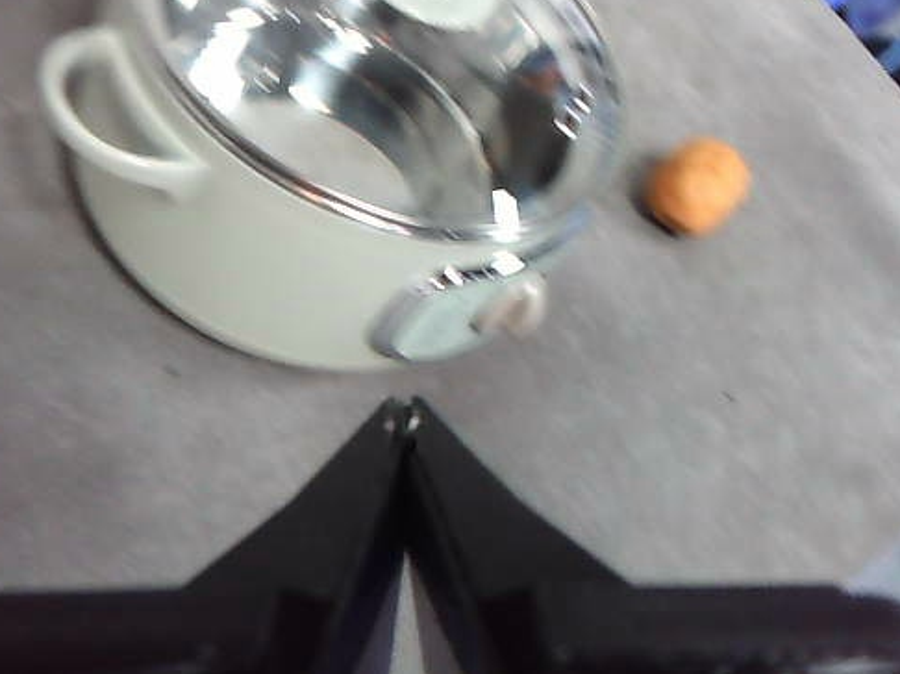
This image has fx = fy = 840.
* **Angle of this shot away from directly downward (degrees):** 40
